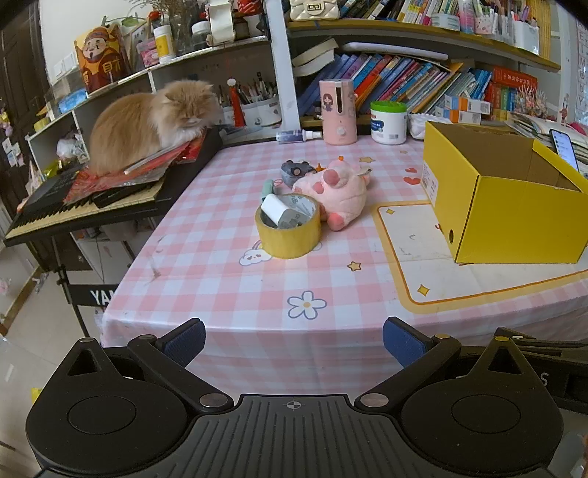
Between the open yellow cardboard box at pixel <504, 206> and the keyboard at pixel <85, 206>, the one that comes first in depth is the open yellow cardboard box.
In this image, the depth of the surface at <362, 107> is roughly 712 millimetres.
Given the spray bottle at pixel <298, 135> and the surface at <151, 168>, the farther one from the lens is the spray bottle at pixel <298, 135>.
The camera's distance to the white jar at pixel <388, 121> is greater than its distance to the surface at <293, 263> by 242 millimetres.
